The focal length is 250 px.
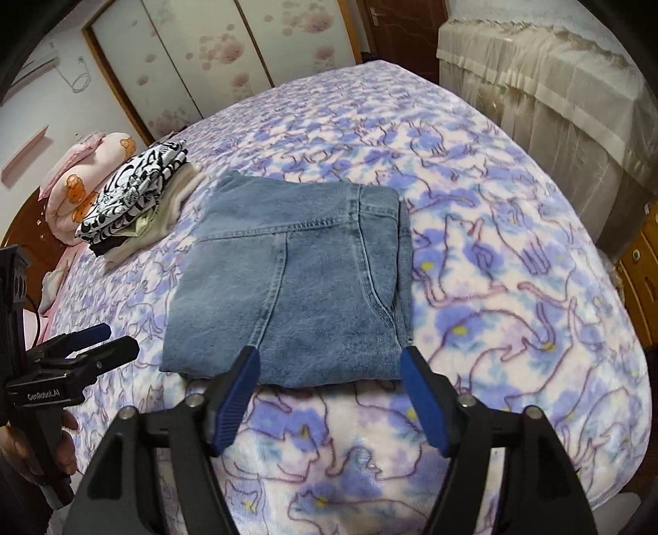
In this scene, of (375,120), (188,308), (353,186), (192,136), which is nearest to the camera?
(188,308)

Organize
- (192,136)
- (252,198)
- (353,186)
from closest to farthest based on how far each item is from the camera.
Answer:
1. (353,186)
2. (252,198)
3. (192,136)

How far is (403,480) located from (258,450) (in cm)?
13.8

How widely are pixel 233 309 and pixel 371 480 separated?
0.706 feet

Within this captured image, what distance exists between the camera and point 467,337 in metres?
0.205

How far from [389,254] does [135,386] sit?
0.402 metres

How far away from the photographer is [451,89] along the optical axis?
1094 millimetres

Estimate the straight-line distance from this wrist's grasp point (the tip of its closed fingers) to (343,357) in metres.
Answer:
0.072

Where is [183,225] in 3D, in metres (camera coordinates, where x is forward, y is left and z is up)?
(0.458, 0.310, 0.123)

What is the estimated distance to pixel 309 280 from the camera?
10.35 inches

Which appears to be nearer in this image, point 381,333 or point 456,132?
point 381,333

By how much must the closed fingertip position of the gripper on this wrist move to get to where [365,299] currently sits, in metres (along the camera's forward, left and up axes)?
(0.096, -0.031, 0.022)

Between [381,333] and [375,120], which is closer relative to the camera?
[381,333]

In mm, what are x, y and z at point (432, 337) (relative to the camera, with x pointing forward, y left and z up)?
(219, -96, -51)

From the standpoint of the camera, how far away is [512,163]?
0.297 meters

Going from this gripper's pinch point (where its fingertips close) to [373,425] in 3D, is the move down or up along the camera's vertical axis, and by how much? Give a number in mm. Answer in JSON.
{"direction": "down", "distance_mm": 87}

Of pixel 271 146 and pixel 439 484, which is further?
pixel 271 146

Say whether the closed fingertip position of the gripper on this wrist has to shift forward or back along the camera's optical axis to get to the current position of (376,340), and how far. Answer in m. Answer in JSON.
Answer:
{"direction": "forward", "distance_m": 0.064}

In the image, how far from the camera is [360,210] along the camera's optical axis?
283mm

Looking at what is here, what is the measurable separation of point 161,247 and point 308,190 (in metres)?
0.349

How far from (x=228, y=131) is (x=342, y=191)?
79.0 centimetres

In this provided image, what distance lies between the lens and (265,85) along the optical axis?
1.529 meters

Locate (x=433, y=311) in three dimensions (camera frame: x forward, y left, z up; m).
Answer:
(0.231, -0.101, -0.027)

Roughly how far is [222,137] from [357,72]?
2.211 feet

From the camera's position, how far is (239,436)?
211 mm

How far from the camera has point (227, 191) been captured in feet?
1.196

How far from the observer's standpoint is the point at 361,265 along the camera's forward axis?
254 millimetres
